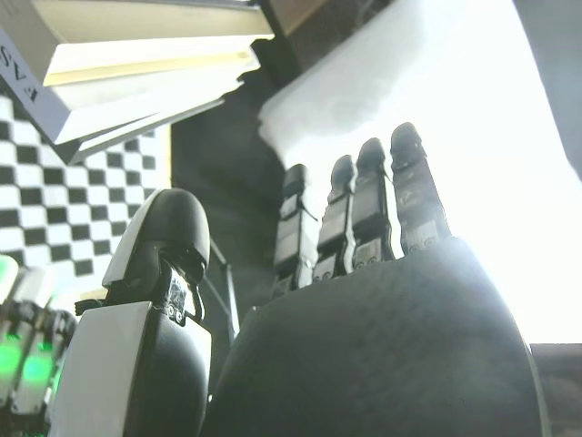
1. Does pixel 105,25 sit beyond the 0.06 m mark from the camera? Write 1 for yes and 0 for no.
1
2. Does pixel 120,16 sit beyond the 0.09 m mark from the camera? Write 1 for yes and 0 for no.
1
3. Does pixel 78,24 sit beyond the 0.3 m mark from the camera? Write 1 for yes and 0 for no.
0
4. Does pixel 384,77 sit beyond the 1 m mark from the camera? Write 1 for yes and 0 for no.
0
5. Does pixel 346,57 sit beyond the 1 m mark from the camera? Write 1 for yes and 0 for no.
0
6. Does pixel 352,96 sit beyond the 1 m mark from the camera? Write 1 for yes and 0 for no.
0
